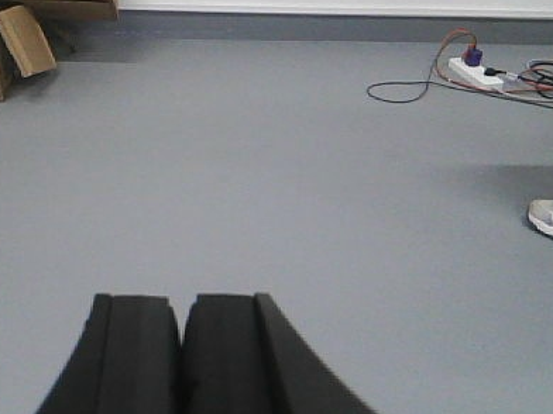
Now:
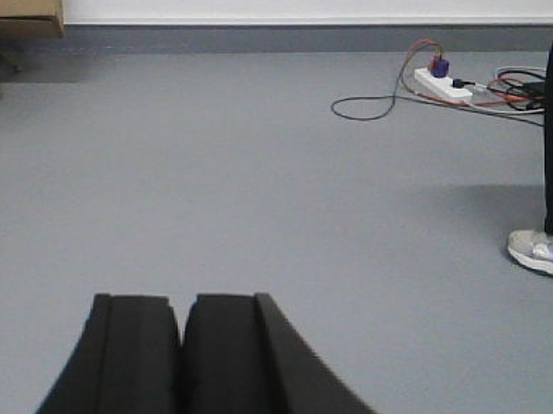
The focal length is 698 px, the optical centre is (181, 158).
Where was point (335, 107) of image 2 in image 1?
[370, 91]
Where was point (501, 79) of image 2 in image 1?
[533, 70]
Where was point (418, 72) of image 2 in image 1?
[452, 61]
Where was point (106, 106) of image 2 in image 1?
[155, 84]
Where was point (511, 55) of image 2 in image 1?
[544, 48]
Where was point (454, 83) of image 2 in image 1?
[487, 72]
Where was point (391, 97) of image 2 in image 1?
[425, 83]
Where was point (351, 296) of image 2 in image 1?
[377, 253]
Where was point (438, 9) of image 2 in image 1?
[474, 2]
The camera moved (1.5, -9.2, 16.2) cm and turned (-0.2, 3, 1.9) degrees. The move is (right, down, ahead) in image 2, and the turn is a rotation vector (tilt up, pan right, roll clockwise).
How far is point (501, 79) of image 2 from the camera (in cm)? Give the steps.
Match in image 1: (533, 70)
Lens distortion: small
Without the rotation = (533, 70) rotated by (0.2, -3, -1.9) degrees = (485, 59)
Parallax in y = 59 - 79 = -20 px
Pixels from centre = 59 - 158 = -99 px
Depth = (focal length * move down - pixels from centre * move ahead) / parallax = (698 * (-9.2) - (-99) * 16.2) / (-20) = (-6421.6 - (-1603.8)) / (-20) = -4817.8 / (-20) = 240.9 cm
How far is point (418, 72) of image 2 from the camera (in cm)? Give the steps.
Match in image 1: (452, 61)
Lens distortion: small
Without the rotation = (452, 61) rotated by (0.2, -3, -1.9) degrees = (408, 52)
Parallax in y = 52 - 72 = -20 px
Pixels from centre = 52 - 158 = -106 px
Depth = (focal length * move down - pixels from centre * move ahead) / parallax = (698 * (-9.2) - (-106) * 16.2) / (-20) = (-6421.6 - (-1717.2)) / (-20) = -4704.4 / (-20) = 235.2 cm
